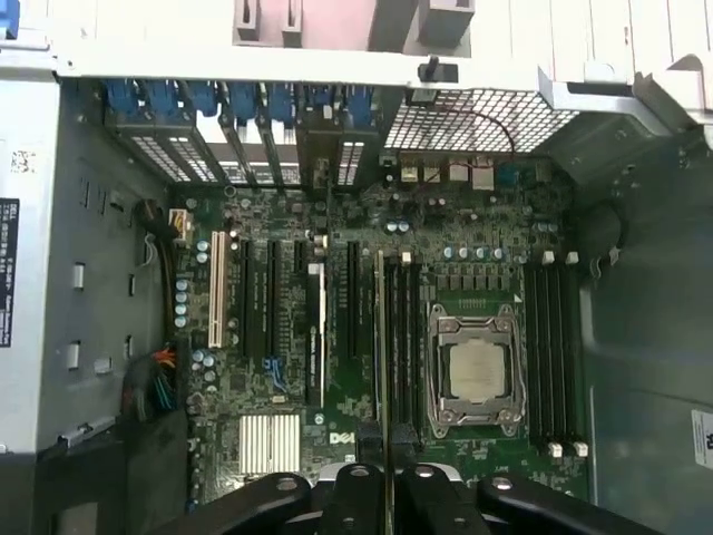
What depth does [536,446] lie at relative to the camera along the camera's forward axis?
0.344 meters

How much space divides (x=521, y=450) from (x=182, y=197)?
1.087ft

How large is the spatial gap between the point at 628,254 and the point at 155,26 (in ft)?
1.373

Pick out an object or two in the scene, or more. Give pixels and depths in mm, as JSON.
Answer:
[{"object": "ribbed silver heat sink", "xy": [271, 441], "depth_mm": 320}, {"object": "processor socket", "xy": [476, 370], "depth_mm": 340}]

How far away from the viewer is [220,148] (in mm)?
272

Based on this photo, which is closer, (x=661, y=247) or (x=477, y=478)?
(x=661, y=247)

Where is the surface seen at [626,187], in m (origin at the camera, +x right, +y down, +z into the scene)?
(0.190, -0.060, 0.305)

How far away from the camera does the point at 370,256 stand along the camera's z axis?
0.350 meters

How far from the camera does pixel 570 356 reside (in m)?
0.353

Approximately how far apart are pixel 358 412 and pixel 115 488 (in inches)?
6.88

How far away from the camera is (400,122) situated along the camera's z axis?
280mm

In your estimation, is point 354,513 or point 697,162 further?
point 697,162

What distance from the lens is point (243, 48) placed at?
7.92 inches

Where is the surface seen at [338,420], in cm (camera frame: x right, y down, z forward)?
(-1.3, 11.2, 33.5)

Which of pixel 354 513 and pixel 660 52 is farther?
pixel 660 52

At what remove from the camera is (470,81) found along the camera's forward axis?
0.690ft

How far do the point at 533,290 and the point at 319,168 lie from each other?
0.649ft

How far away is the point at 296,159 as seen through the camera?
292 mm
